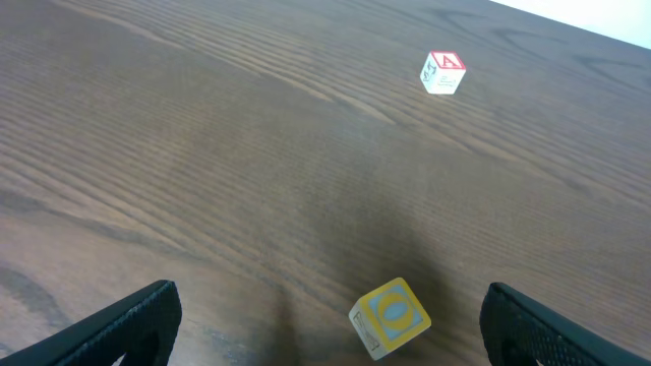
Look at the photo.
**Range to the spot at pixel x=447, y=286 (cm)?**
The spot at pixel x=447, y=286 sits about 21.8cm away.

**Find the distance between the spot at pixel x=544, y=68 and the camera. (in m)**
It's roughly 0.403m from the lens.

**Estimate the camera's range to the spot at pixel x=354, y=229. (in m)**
0.234m from the camera.

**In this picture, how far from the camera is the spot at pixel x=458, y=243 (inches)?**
The spot at pixel x=458, y=243 sits about 9.4in away.

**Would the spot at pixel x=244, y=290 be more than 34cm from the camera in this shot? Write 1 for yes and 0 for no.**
0

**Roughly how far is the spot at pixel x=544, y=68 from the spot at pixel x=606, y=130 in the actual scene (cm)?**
The distance is about 10.7cm.

